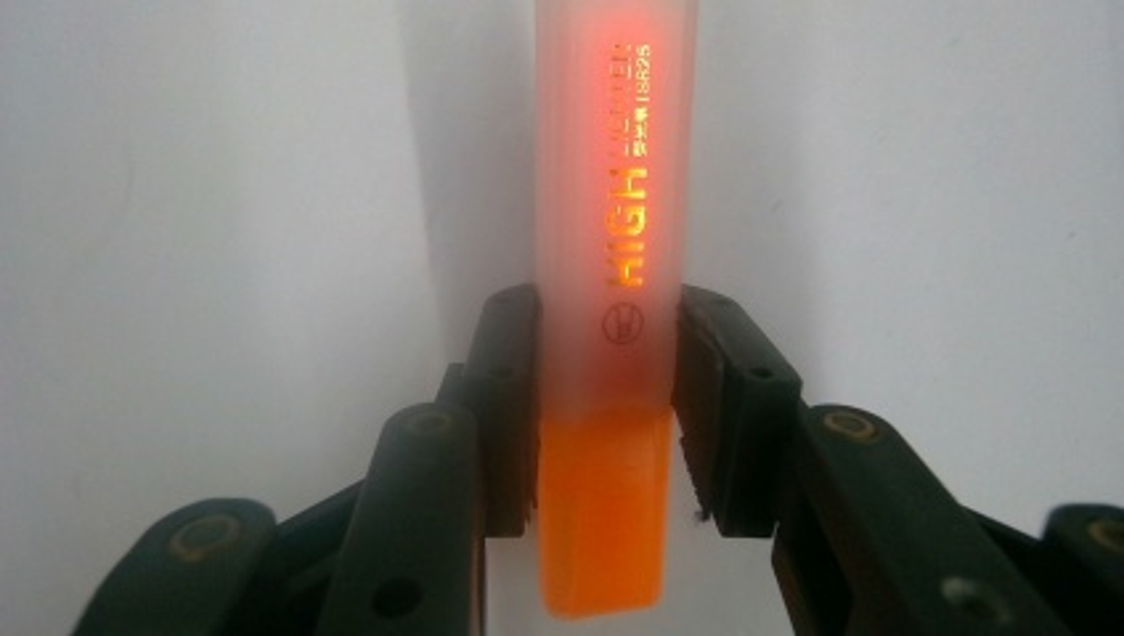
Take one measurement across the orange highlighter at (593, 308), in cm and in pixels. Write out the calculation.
Actual size ≈ 2.1 cm
Edge pixels: (542, 308), (674, 308)
Apparent size = 674 - 542 = 132 px
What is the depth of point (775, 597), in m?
0.148
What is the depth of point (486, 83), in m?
0.132
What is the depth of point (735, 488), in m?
0.076
